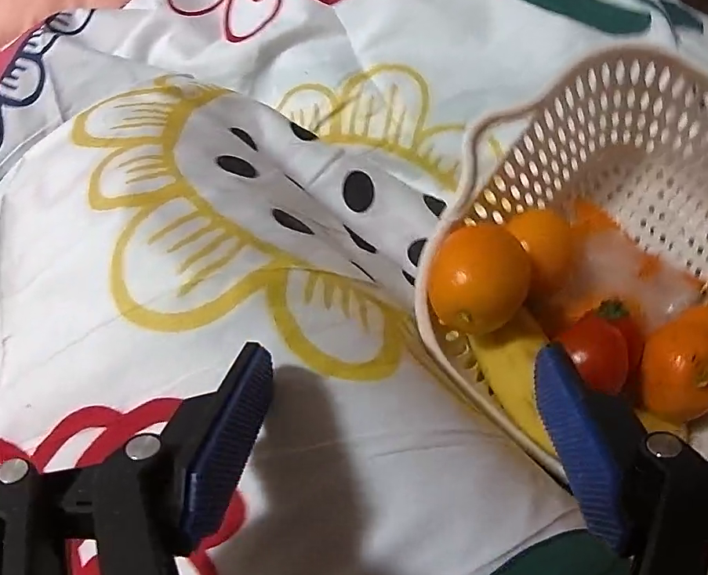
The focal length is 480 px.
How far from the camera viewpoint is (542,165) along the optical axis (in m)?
0.199

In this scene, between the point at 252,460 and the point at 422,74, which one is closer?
the point at 252,460

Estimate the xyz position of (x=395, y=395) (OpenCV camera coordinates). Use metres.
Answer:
(0.012, 0.032, 0.138)

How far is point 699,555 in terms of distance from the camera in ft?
0.155

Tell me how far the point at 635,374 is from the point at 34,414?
22.4 cm

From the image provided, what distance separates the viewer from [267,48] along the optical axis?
29.2 cm

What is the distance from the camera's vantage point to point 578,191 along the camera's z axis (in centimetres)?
22.2

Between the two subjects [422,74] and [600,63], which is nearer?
[600,63]

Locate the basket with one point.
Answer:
(703, 155)

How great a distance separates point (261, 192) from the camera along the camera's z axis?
191mm

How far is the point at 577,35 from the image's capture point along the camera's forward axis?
0.787ft

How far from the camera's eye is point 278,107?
28.4cm

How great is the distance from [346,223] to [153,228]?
0.103 m

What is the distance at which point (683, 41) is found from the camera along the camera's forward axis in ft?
0.802

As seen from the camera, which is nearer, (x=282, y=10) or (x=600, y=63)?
(x=600, y=63)

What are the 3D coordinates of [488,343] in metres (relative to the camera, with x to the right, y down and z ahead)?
(0.051, 0.022, 0.180)

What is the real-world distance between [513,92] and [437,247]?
0.437ft

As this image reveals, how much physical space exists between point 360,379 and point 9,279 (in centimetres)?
15.4
